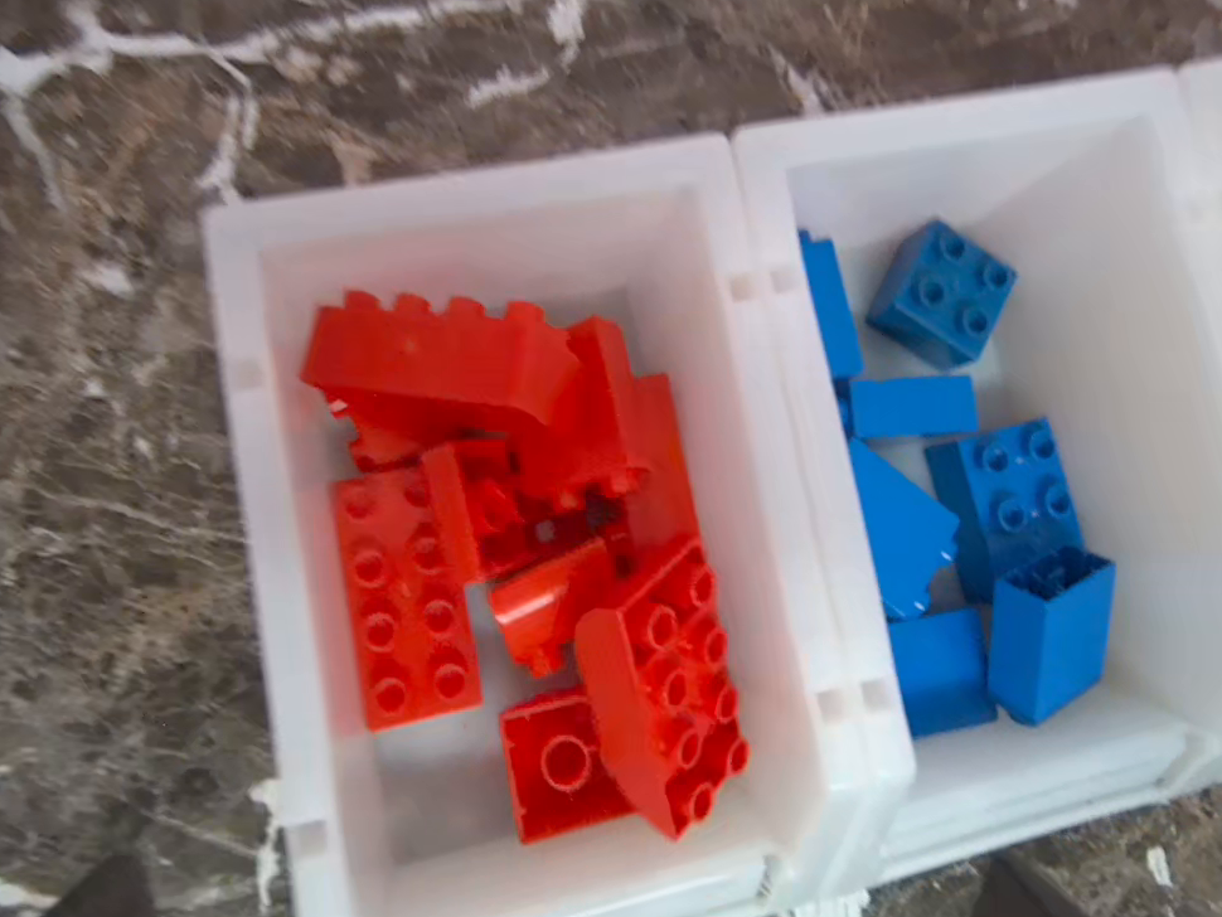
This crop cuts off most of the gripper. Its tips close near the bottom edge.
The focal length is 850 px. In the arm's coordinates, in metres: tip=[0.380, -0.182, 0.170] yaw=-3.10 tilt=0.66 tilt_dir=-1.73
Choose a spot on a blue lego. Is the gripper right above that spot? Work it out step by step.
Blue lego: at (934, 309)
Where the gripper would land: (480, 714)
Error right in the picture ≈ 0.136 m
Error up in the picture ≈ 0.109 m
Picture right, in the arm's axes = (cos(yaw), sin(yaw)) = (cos(-3.10), sin(-3.10)) = (-0.999, -0.042)
Picture up, in the arm's axes = (-sin(yaw), cos(yaw)) = (0.042, -0.999)
Move = error right × picture right + error up × picture up = 0.136 × (-0.999, -0.042) + 0.109 × (0.042, -0.999) = (-0.131, -0.115) m
Goal = tip + move = (0.380, -0.182) + (-0.131, -0.115) = (0.249, -0.297) m
Length of the move = √((-0.131)² + (-0.115)²) = 0.174 m
Lined up (within 0.02 m)? 0.174 ≥ 0.02, so no
